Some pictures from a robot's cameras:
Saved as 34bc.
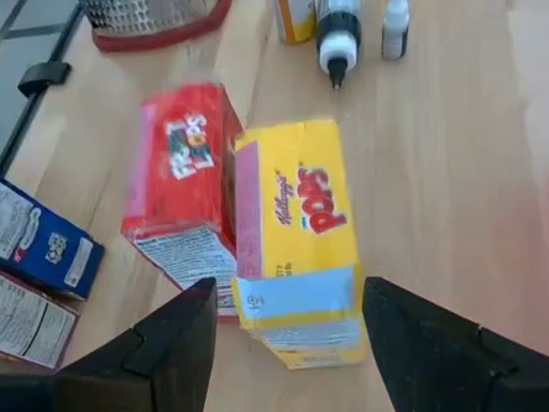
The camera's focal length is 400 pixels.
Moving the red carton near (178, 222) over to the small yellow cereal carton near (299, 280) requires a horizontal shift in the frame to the right.
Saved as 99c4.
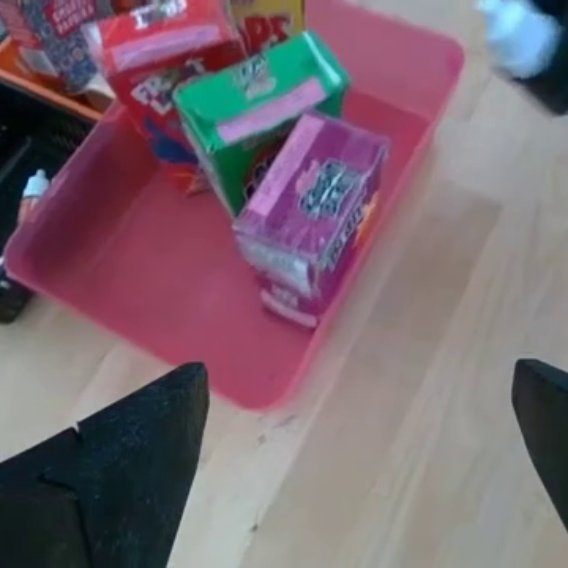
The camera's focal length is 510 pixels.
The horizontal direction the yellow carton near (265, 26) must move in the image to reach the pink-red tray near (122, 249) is left.
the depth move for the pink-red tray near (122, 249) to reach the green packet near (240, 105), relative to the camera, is closer
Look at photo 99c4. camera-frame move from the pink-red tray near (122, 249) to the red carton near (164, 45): 60 mm right, 93 mm up and 106 mm back
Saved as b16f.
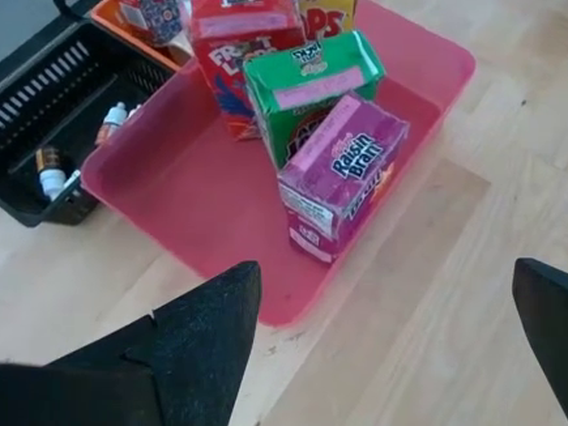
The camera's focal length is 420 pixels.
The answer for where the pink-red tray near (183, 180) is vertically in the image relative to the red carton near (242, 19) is down.
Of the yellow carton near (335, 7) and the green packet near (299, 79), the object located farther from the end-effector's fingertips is the yellow carton.
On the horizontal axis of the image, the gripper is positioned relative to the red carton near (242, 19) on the right.
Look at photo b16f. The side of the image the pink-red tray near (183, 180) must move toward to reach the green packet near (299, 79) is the right.
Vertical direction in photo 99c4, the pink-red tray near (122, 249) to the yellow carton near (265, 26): up.
